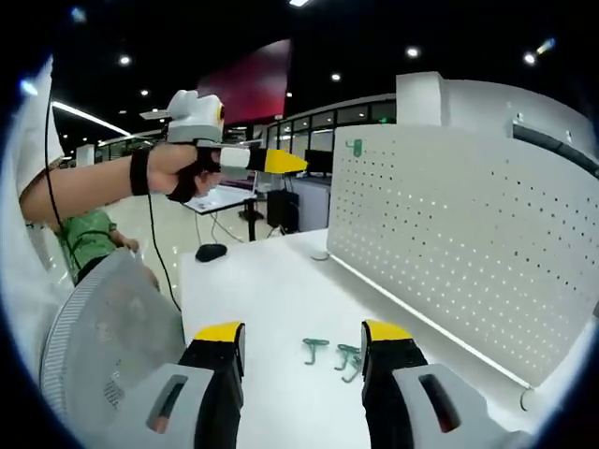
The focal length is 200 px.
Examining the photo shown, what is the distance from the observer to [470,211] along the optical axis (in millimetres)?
233

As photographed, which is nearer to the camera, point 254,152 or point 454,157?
point 254,152

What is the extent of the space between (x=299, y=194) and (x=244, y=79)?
7.167ft

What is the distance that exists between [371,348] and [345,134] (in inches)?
19.18

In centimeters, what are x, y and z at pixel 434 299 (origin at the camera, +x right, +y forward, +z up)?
(25.6, 30.5, -13.3)

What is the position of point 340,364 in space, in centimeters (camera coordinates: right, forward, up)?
(5.7, 25.0, -20.4)

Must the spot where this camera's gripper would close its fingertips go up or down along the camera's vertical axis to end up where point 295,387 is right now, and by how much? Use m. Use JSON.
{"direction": "down", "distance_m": 0.161}

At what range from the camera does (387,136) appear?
34.8cm

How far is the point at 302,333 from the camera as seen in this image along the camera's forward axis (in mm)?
312

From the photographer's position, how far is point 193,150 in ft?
0.635

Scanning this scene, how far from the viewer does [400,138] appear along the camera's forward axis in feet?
1.066

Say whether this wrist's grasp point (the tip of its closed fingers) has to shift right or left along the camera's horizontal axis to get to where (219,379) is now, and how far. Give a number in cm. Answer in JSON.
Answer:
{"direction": "left", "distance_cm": 4.2}

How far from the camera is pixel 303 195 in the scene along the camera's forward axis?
105.70 inches

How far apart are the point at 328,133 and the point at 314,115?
2.705 feet

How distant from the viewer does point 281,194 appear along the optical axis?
267.1 centimetres

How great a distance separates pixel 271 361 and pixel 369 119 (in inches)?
171.39

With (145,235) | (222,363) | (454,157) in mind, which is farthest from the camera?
(145,235)

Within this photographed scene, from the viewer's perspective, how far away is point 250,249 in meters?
0.608

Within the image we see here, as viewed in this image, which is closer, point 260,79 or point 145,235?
point 260,79

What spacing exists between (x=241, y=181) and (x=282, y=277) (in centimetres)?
53.4

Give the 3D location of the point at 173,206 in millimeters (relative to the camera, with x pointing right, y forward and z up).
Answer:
(-3083, 3977, 600)

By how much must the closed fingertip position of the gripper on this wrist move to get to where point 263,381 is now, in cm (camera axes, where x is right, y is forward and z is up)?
(-6.7, 8.8, -15.6)

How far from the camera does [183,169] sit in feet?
0.689

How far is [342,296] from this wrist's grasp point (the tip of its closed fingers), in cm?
30.6

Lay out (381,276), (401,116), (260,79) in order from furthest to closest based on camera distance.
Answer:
(401,116) → (260,79) → (381,276)

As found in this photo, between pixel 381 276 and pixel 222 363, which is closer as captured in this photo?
pixel 222 363

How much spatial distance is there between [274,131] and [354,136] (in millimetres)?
5963
